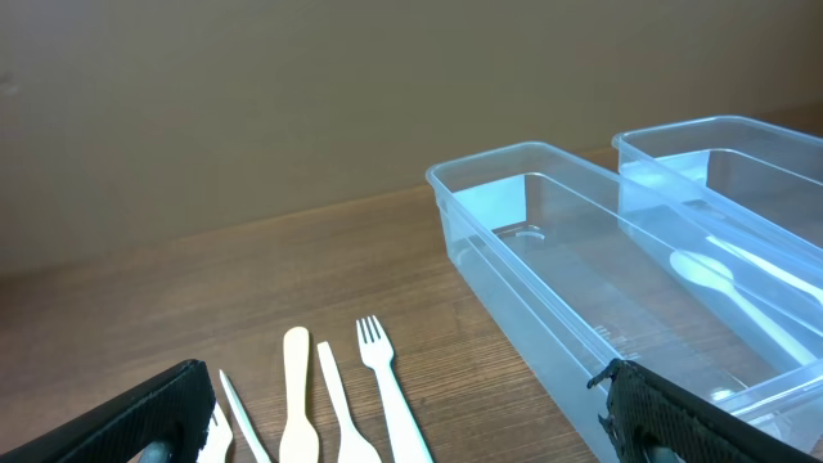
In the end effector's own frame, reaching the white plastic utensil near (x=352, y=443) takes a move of 39 millimeters left, 177 millimeters down and 117 millimeters forward.
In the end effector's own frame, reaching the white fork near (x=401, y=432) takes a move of 6 millimeters left, 172 millimeters down and 121 millimeters forward.
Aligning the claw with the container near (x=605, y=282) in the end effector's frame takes 176 millimeters right and 135 millimeters down.
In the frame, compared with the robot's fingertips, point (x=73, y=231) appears higher.
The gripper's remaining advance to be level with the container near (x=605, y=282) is 251 millimeters.
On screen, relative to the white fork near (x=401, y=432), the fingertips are higher.
